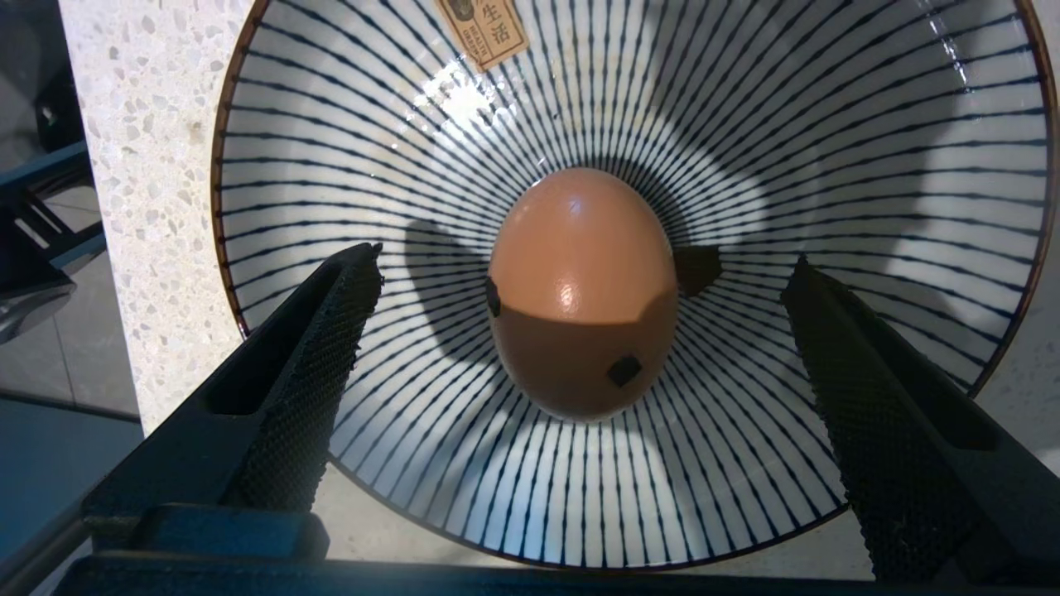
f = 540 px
* **the egg at x=580, y=290 measured width:** 4.5 cm.
* **the egg at x=580, y=290 depth value:** 10.9 cm.
